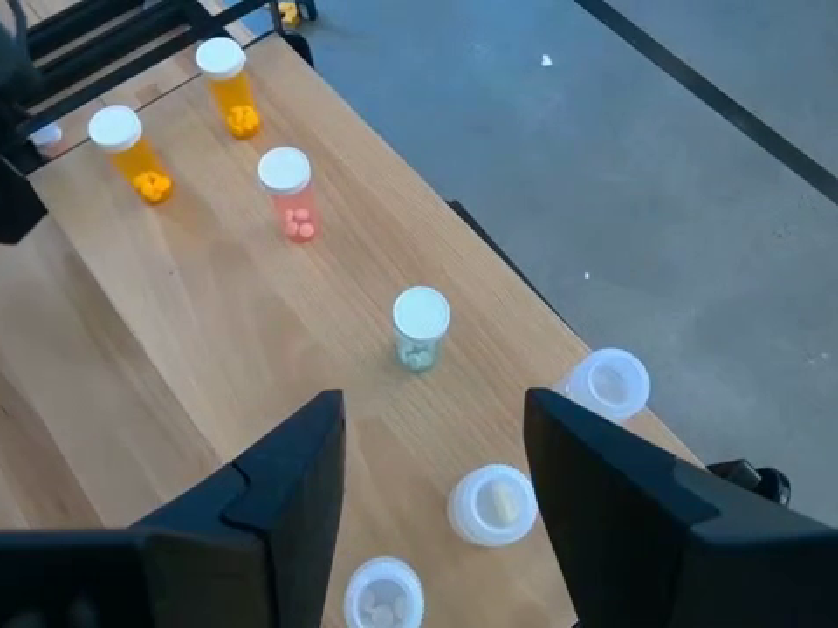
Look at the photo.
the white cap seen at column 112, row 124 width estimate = 2.8 cm
